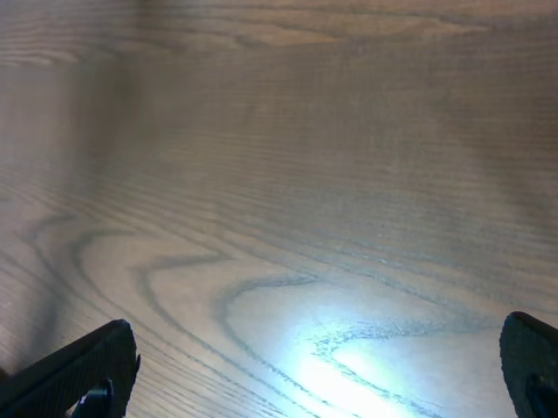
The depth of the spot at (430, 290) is 225 millimeters.
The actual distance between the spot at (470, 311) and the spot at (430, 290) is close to 25 millimeters.
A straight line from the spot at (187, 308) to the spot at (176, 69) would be 229 millimeters long.
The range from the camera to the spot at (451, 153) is 229 millimeters.
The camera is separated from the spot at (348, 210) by 261 millimeters.
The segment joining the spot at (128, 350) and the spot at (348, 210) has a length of 187 millimeters.
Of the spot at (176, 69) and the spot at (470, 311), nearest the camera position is the spot at (470, 311).
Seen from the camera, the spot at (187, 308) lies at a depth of 326 millimeters.
